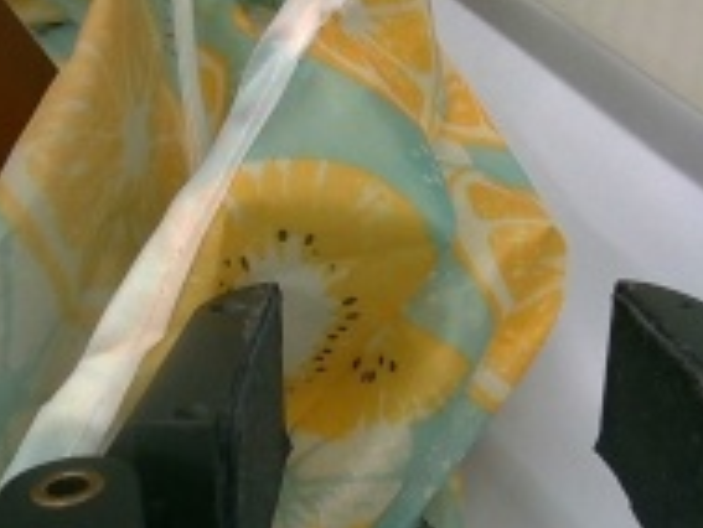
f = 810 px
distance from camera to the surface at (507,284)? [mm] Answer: about 122 millimeters
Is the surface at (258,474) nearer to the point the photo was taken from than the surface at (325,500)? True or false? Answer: true
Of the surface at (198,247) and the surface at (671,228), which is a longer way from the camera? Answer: the surface at (671,228)
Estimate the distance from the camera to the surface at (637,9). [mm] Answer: about 175 millimeters
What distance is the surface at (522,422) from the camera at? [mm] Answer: about 150 millimeters
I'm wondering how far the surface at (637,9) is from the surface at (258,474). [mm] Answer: about 141 millimeters
